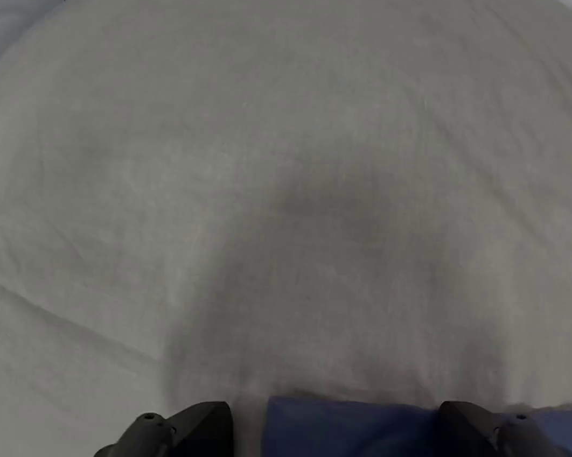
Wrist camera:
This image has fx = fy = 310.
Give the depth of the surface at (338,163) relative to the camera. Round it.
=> 13 cm
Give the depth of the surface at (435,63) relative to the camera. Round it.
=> 17 cm
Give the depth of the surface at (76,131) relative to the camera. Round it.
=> 17 cm
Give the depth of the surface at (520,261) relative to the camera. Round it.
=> 10 cm
